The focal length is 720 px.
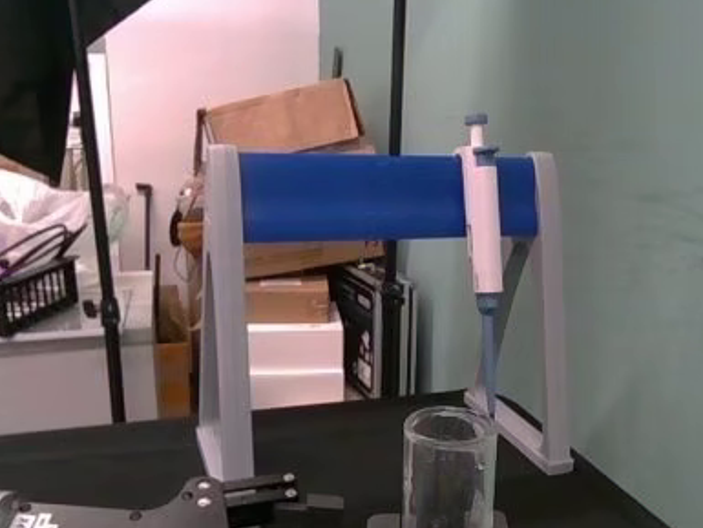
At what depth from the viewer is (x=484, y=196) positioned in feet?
1.89

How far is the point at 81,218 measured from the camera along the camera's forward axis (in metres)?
1.29

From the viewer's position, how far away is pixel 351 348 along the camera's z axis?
1845mm

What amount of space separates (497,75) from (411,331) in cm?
67.8

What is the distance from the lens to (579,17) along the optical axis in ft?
3.54

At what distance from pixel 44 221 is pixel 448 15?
903 mm

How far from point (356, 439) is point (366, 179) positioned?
0.26m

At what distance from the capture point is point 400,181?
58.7 cm

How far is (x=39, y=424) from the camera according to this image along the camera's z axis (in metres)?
1.18

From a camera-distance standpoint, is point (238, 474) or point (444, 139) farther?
point (444, 139)

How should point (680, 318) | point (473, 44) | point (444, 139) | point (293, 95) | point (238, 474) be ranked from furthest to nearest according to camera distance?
point (293, 95) > point (444, 139) > point (473, 44) > point (680, 318) > point (238, 474)

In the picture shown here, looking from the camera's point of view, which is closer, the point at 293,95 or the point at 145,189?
the point at 293,95

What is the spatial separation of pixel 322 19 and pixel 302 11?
0.316 feet

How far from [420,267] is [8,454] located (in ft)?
4.00

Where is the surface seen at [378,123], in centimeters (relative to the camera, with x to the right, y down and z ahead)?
(8.0, -39.8, 204.7)

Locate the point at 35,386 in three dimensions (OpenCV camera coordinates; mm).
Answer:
(-501, 195, 1166)

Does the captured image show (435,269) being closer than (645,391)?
No

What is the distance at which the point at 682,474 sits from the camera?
3.008ft

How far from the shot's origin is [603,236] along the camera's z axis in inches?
41.33

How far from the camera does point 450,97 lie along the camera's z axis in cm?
153.8

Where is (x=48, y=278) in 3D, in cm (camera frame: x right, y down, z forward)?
(-50.9, 2.5, 124.0)

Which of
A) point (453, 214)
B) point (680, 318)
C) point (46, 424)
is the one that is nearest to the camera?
point (453, 214)

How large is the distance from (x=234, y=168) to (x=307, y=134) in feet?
4.13
